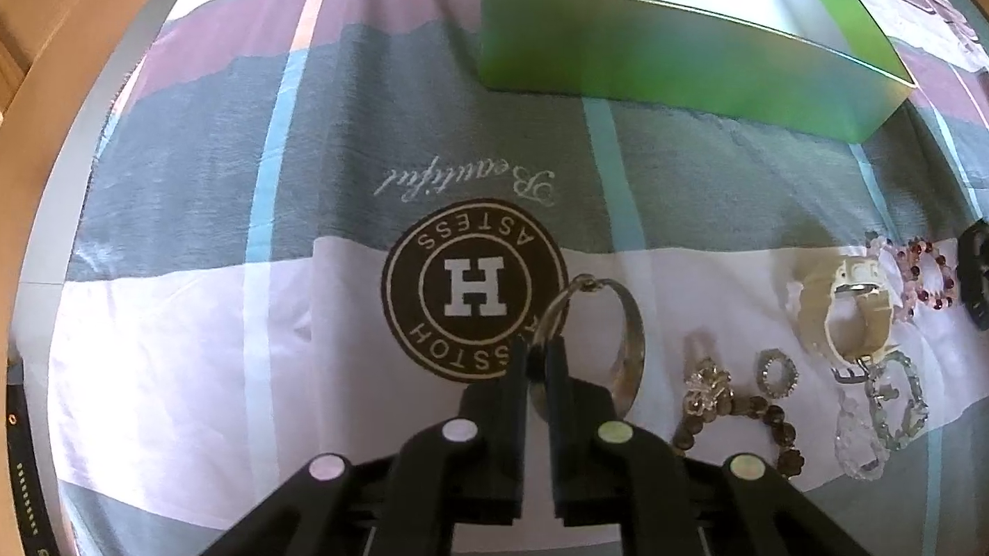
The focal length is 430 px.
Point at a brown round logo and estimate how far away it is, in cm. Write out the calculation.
Pixel: (473, 276)
Edges: (412, 357), (522, 209)
Apparent size = √((522 - 412)² + (357 - 209)²) = 184 px
True size ≈ 8.3 cm
Distance from the camera = focal length · true size / apparent size = 430 · 8.3 / 184 = 19.4 cm
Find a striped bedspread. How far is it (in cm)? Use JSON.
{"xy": [308, 104], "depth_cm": 21.9}
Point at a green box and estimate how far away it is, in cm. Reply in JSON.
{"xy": [624, 7], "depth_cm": 17.2}
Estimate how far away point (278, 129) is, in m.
0.210
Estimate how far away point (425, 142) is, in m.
0.211
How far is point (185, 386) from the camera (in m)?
0.148
